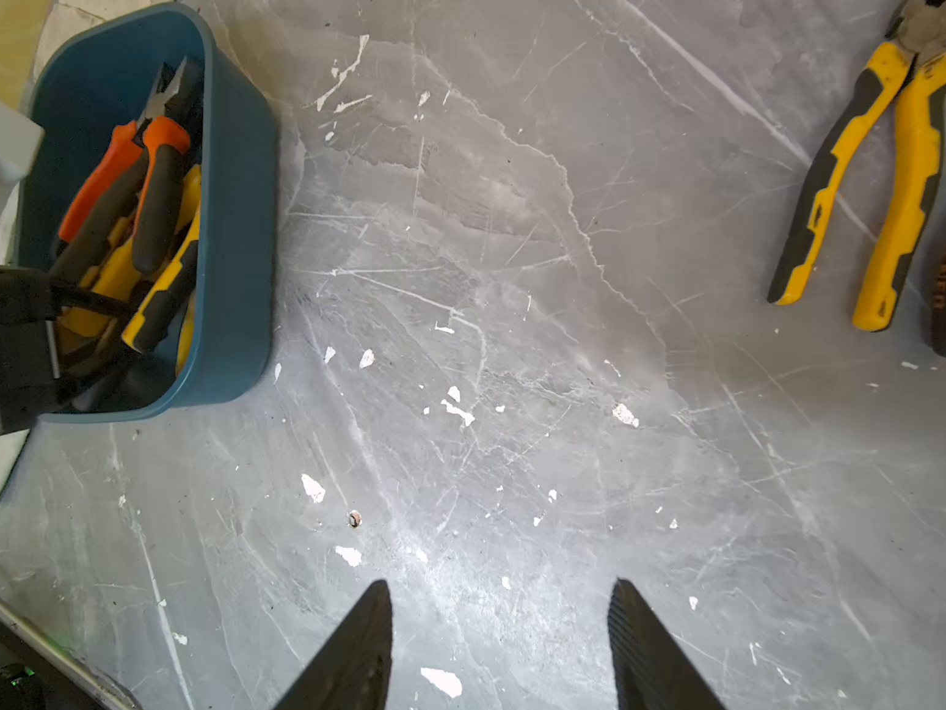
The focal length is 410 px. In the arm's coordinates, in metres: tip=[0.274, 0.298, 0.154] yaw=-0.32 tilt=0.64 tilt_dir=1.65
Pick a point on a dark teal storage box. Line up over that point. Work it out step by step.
Dark teal storage box: at (90, 95)
Where the gripper would land: (563, 497)
Error right in the picture ≈ -0.322 m
Error up in the picture ≈ 0.250 m
Picture right, in the arm's axes = (cos(yaw), sin(yaw)) = (cos(-0.32), sin(-0.32)) = (0.949, -0.315)
Picture up, in the arm's axes = (-sin(yaw), cos(yaw)) = (0.315, 0.949)
Move = error right * picture right + error up * picture up = -0.322 * (0.949, -0.315) + 0.250 * (0.315, 0.949) = (-0.227, 0.339) m
Target = tip + move = (0.274, 0.298) + (-0.227, 0.339) = (0.047, 0.637) m
Length of the move = sqrt((-0.227)^2 + 0.339^2) = 0.408 m
Lined up before moving (within 0.02 m)? 0.408 >= 0.02, so no
